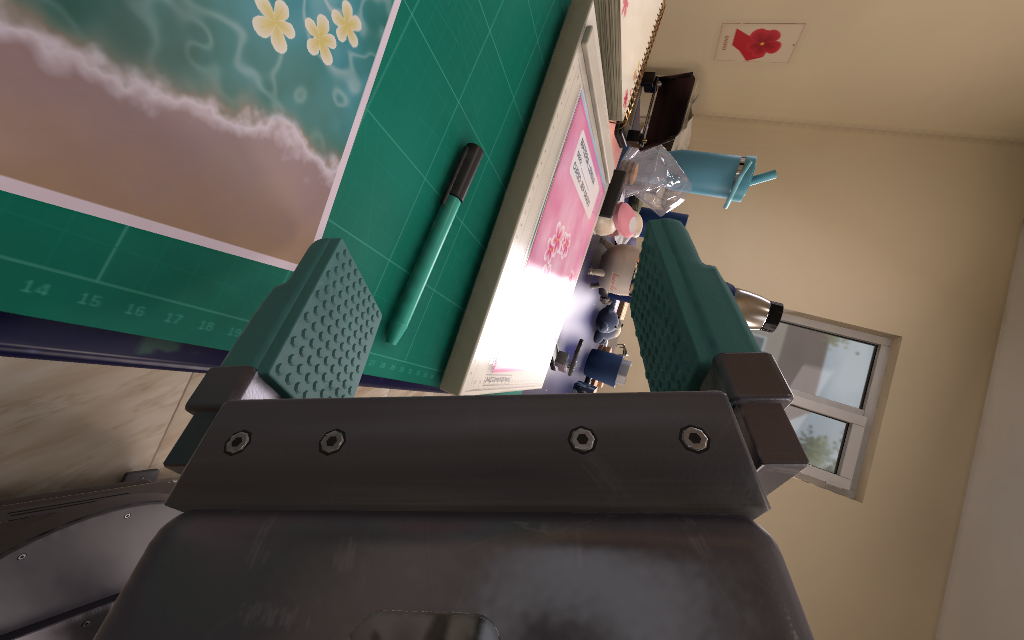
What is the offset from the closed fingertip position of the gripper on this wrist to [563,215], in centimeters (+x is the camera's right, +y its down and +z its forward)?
(5.6, -8.6, 23.6)

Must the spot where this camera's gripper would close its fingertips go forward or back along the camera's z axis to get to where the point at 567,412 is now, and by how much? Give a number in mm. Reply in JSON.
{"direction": "back", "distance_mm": 65}

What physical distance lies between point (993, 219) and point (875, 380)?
1.15 m

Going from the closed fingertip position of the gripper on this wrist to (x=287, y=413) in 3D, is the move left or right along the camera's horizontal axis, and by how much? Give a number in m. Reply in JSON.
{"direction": "left", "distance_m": 0.037}

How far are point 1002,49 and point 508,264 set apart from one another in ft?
10.39

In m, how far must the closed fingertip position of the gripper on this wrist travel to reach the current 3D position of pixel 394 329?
0.10

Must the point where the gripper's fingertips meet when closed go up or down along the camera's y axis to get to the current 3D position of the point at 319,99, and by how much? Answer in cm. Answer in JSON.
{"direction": "up", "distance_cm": 6.7}

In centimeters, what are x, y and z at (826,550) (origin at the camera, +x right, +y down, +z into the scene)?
(175.7, 128.7, 209.4)

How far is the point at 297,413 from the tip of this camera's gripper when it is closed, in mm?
77

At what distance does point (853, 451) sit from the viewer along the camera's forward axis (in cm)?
220.4

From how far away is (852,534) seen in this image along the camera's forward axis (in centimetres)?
207.6

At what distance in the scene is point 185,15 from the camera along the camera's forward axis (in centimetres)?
10.1

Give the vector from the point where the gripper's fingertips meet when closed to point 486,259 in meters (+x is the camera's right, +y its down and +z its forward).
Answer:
(-0.014, -0.030, 0.154)

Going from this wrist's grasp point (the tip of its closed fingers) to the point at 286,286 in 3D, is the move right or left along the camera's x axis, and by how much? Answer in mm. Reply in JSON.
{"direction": "left", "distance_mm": 58}

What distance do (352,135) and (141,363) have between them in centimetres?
11.2

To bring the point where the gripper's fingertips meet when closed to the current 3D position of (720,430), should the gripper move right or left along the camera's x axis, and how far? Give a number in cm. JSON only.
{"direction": "right", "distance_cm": 3.9}

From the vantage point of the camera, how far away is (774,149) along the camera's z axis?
2654 millimetres

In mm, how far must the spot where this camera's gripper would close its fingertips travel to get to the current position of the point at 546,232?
218

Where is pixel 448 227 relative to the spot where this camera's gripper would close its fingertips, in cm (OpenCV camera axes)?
(-3.2, -3.9, 9.3)

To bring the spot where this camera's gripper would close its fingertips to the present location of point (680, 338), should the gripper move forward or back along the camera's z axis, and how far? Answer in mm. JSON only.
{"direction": "back", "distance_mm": 42}
